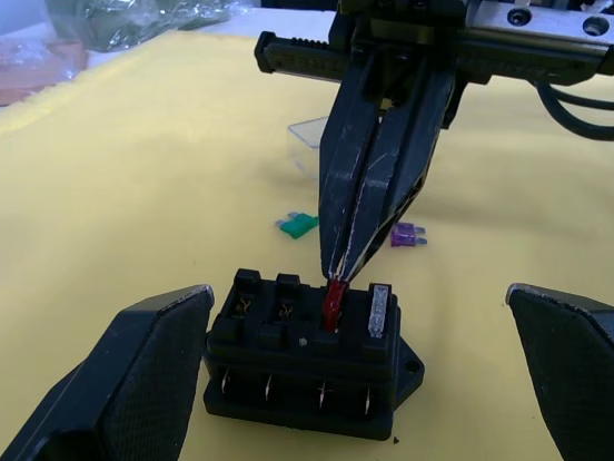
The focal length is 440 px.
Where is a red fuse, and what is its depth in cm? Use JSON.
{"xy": [334, 297], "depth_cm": 13.5}
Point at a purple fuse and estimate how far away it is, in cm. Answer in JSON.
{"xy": [403, 236], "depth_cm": 21.7}
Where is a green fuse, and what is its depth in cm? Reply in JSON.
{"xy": [299, 223], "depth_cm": 23.2}
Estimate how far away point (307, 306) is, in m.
0.14
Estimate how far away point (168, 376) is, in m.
0.08
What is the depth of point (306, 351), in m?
0.13
